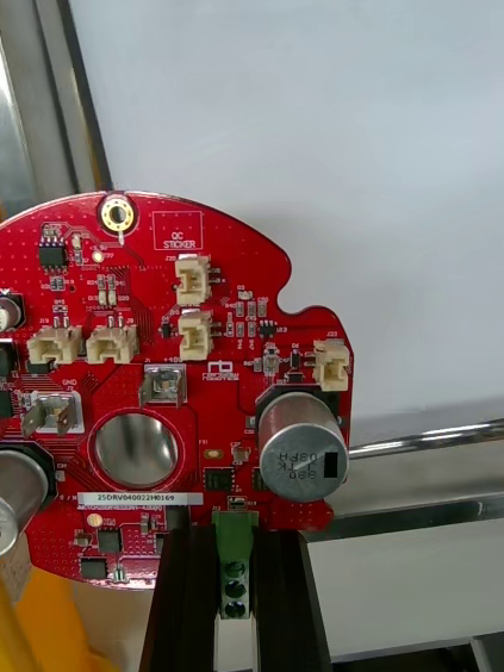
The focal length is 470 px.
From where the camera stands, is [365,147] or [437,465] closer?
[365,147]

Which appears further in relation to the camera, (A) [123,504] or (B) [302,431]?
(A) [123,504]

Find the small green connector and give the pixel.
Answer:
(236, 568)

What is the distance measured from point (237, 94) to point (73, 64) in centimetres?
4.9

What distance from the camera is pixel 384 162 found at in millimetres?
153

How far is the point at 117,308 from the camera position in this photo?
9.5 centimetres

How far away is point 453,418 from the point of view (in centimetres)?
19.5

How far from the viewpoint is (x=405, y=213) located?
0.527 ft

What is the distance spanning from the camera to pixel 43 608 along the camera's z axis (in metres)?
0.170

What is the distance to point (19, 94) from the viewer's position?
0.376 feet

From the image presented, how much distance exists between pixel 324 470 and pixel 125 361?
4.4 centimetres

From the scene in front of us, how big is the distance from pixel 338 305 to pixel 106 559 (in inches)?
4.32

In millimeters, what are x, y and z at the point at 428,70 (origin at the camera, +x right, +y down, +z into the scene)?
(55, -83, 144)

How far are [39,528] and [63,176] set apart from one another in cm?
9.4

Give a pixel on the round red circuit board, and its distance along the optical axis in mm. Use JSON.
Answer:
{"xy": [143, 394], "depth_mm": 97}

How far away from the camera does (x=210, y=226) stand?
0.297 ft

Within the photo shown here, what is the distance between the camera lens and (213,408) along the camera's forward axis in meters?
0.101

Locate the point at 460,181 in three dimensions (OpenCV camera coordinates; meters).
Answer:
(0.070, -0.052, 0.158)

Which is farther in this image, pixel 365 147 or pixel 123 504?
pixel 365 147
